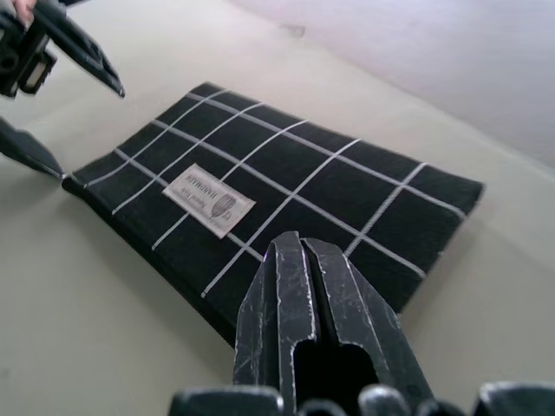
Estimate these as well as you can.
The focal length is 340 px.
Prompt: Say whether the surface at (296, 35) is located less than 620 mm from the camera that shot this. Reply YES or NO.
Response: YES

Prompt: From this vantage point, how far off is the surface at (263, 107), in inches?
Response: About 9.1 in from the camera.

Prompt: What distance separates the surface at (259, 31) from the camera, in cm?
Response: Roughly 33.8 cm.

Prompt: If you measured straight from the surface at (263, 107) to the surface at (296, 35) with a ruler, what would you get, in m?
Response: Roughly 0.129 m.

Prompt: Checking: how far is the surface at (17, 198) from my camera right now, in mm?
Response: About 242 mm from the camera.

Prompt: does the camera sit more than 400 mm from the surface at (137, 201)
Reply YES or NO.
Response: NO

